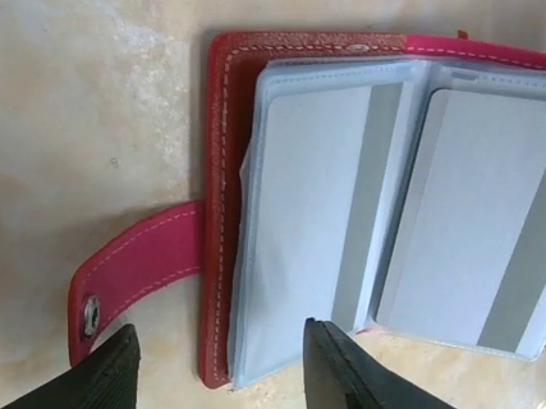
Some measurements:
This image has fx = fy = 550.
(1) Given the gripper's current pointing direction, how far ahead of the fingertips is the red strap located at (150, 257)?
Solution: Approximately 1.3cm.
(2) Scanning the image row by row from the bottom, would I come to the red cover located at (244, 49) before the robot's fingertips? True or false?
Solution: False.
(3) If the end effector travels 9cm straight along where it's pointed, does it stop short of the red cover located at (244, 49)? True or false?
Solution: False
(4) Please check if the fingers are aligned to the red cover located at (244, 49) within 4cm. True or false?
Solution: False
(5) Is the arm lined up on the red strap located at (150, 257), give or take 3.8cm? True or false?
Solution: True
